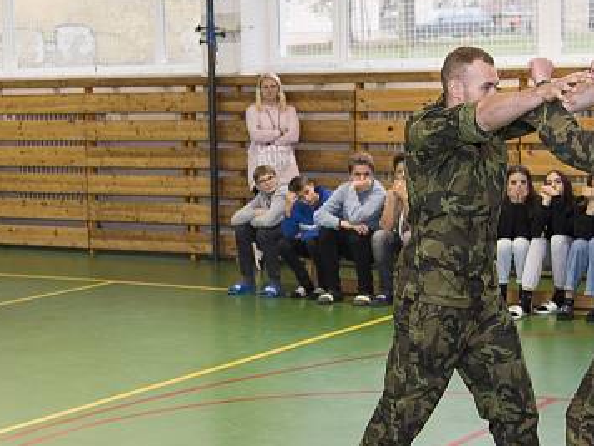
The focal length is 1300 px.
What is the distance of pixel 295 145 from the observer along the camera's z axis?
559 inches

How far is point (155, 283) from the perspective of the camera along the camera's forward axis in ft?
43.3

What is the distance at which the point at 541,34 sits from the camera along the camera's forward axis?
13.2 meters

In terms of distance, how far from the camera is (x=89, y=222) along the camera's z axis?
1579 cm

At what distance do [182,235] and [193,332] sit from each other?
495cm

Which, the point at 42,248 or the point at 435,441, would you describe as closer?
the point at 435,441

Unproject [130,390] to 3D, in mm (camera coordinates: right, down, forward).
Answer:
(-1070, 1075, 8306)

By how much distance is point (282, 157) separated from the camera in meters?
13.8

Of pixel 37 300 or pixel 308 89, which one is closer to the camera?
pixel 37 300

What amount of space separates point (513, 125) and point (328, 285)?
707cm

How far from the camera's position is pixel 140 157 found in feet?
50.2

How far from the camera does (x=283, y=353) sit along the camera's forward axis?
936 cm

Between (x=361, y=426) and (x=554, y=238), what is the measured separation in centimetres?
426

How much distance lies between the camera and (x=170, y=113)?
15121 millimetres

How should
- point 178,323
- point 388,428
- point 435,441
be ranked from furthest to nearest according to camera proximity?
point 178,323 > point 435,441 > point 388,428

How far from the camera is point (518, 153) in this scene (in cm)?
1296

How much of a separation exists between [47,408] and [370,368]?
7.34 ft

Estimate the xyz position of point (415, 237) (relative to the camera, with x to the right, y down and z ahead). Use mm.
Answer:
(470, 56, 5158)

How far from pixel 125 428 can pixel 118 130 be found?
858 cm

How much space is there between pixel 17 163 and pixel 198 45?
9.37ft

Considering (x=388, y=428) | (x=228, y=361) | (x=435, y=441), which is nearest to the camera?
(x=388, y=428)

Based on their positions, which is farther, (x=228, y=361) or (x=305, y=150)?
(x=305, y=150)

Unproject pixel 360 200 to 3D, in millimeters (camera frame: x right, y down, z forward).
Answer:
(580, -206, 11909)
